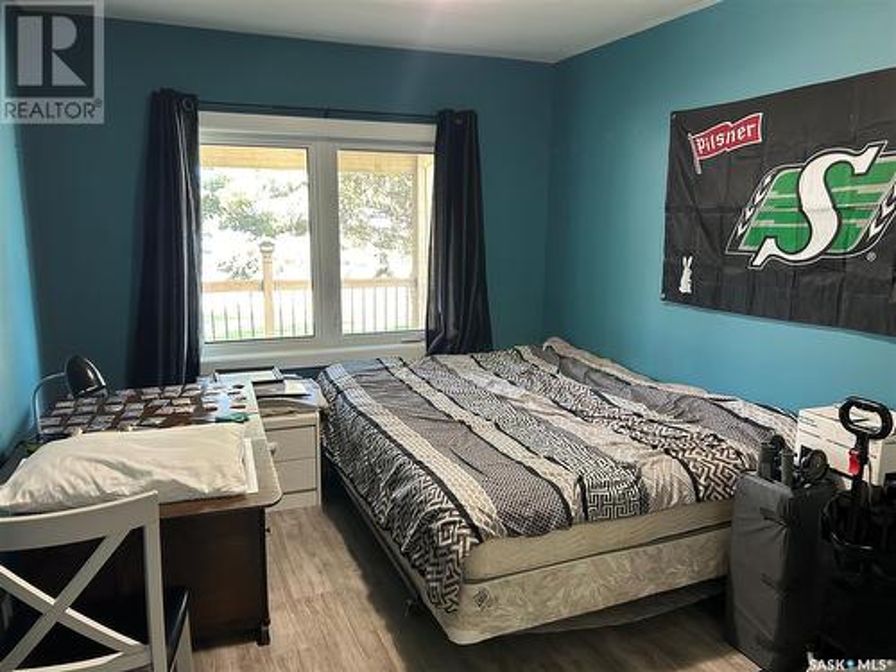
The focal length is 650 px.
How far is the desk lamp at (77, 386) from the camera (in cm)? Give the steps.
Endpoints: (32, 423), (101, 372)
Real span ≈ 30.2 cm
Span in pixels = √((101 − 32)² + (423 − 372)²) = 86 px
Distance from the camera = focal length × real span ÷ span in pixels = 650 × 30.2 ÷ 86 = 228.3 cm
